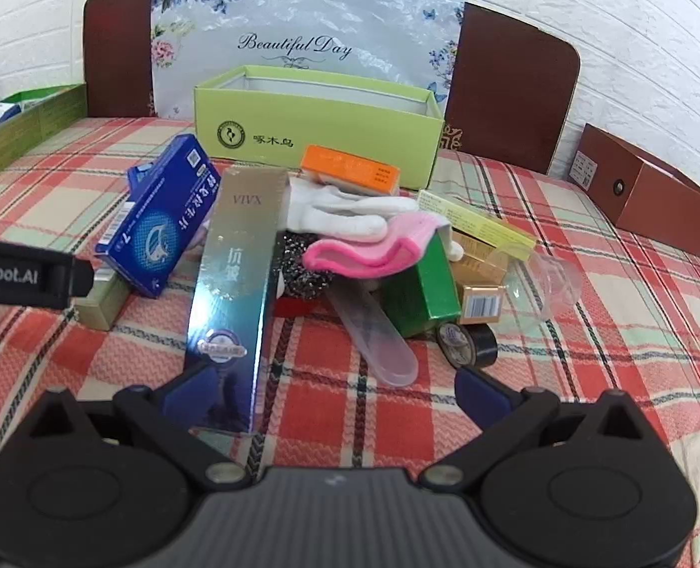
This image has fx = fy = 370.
camera-to-point (610, 109) distance = 19.5 inches
depth at point (334, 382) = 8.3 inches
point (301, 422) depth value = 7.4 inches
